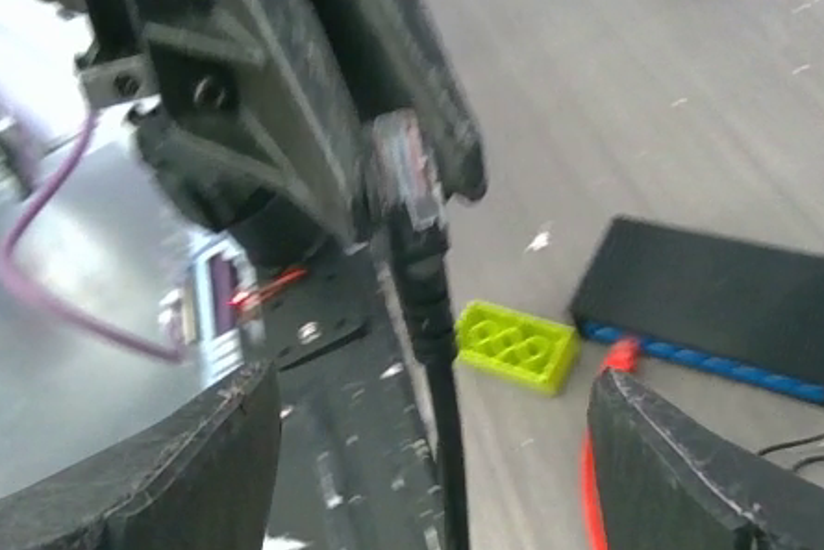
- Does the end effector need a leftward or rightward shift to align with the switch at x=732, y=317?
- Right.
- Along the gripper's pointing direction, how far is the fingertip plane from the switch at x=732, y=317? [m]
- 0.149m.
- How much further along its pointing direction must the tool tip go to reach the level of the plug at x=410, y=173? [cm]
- 1.2cm.
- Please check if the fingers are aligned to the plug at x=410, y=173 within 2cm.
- No.
